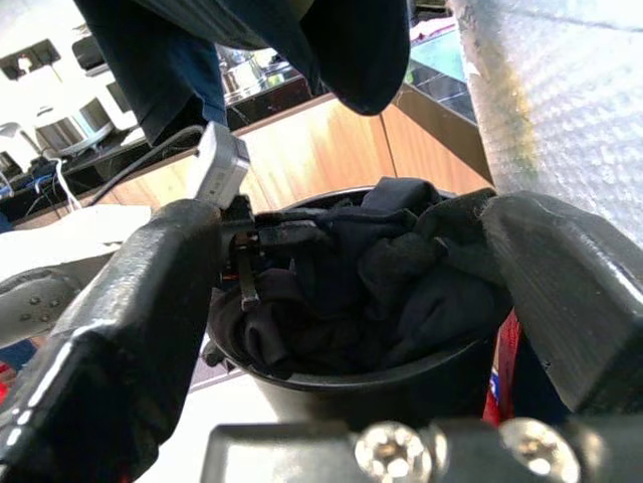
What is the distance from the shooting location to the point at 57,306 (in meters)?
0.236

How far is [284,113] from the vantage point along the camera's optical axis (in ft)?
3.877

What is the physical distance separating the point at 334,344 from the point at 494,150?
0.193 m

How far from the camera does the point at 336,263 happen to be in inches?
12.02

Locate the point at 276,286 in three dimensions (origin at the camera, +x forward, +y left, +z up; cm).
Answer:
(29.3, 3.1, -3.6)

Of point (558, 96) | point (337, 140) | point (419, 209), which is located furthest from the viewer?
point (337, 140)

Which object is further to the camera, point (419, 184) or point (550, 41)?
point (419, 184)

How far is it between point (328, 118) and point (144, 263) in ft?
3.807

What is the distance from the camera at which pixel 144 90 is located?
18.89 inches

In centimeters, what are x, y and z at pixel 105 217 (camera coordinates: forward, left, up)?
(26.9, 14.2, 1.2)

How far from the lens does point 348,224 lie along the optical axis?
12.12 inches

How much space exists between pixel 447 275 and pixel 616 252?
21.0 cm

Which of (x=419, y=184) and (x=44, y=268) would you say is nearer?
(x=44, y=268)

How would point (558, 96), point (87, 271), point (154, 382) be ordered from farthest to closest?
1. point (87, 271)
2. point (558, 96)
3. point (154, 382)

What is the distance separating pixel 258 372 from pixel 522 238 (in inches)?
9.06

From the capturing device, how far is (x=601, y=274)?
6.2 cm

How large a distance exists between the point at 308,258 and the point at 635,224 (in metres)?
0.200

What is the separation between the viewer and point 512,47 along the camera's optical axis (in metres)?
0.206

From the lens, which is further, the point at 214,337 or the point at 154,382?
the point at 214,337

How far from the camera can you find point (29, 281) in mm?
225

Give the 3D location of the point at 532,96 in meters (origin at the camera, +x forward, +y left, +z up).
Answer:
(0.203, -0.107, 0.070)

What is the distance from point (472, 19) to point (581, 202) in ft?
0.441

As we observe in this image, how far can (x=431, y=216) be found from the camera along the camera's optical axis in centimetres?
27.8
